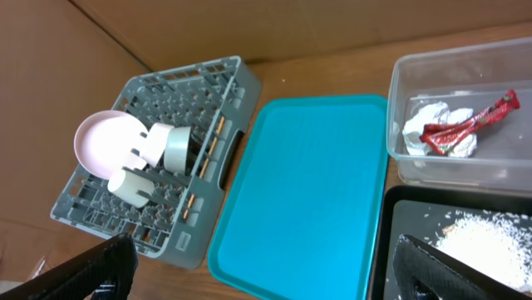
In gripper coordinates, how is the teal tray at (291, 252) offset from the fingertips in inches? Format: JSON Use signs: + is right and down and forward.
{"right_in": 1.9, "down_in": 11.6, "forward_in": 11.3}
